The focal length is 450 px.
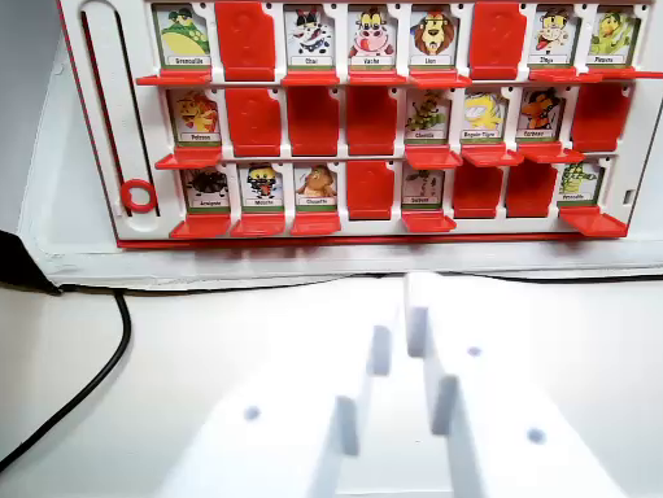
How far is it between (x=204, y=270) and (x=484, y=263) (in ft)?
0.57

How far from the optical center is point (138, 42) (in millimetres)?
227

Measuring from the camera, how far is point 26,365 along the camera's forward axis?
274 millimetres

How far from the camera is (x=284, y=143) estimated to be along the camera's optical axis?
0.822 ft

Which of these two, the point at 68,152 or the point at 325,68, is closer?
the point at 325,68

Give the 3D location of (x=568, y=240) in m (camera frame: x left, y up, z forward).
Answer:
(-0.151, 0.005, 0.279)

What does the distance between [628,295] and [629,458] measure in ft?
0.32

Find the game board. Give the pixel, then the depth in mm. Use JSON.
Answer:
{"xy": [376, 104], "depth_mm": 241}

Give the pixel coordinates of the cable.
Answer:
[64,413]

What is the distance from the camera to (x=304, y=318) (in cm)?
28.1

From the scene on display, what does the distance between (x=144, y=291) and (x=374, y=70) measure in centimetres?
19.2

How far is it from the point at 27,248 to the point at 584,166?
34.1 centimetres

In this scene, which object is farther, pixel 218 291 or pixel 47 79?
pixel 47 79

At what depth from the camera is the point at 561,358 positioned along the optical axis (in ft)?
0.88

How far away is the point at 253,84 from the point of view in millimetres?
235

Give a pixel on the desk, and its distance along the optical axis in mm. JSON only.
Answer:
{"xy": [610, 349], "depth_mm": 269}

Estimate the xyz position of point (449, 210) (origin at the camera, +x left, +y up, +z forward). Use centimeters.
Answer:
(-7.2, 2.3, 26.9)

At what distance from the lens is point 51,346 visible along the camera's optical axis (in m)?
0.28

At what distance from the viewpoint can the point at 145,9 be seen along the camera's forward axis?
222 millimetres

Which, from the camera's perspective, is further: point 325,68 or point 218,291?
point 218,291
